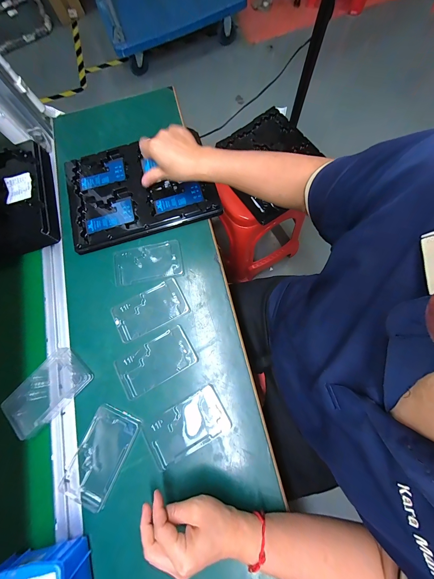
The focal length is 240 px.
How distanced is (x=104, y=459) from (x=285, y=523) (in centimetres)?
27.2

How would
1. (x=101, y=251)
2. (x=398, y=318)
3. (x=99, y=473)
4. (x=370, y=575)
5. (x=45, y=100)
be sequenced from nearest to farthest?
(x=398, y=318) → (x=370, y=575) → (x=99, y=473) → (x=101, y=251) → (x=45, y=100)

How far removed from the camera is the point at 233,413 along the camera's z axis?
0.38m

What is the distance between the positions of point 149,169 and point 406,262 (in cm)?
41.9

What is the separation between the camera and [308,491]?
1.637 feet

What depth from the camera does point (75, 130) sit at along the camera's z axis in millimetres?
571

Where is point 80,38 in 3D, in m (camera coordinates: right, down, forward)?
(-0.956, -1.762, 1.671)

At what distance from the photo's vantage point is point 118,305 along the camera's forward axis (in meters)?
0.43

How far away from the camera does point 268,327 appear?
56.4 centimetres

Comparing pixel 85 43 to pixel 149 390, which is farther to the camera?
pixel 85 43

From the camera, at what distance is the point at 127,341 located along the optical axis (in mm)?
410

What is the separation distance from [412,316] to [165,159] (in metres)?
0.40

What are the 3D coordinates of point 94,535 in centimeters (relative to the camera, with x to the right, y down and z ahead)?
(-17.6, 35.2, 34.2)

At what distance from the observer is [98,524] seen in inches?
13.50

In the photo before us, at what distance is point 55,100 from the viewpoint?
157.8 centimetres

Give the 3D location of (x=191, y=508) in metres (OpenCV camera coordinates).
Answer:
(-0.031, 0.274, 0.297)

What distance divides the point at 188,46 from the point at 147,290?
198.2cm

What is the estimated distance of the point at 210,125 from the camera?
73.59 inches

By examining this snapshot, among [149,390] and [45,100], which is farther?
[45,100]

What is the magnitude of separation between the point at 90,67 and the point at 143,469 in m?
2.31

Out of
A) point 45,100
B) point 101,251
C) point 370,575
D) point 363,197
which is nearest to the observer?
point 363,197

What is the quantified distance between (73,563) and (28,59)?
8.684 ft

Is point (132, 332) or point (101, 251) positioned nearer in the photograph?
point (132, 332)
